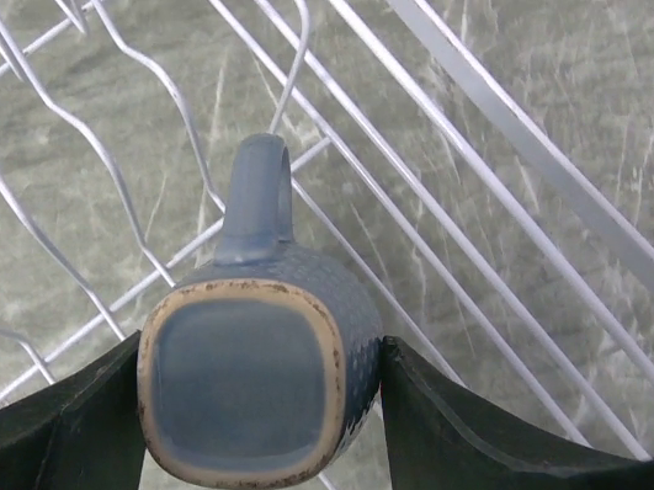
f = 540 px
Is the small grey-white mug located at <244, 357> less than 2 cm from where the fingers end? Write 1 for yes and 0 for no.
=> 0
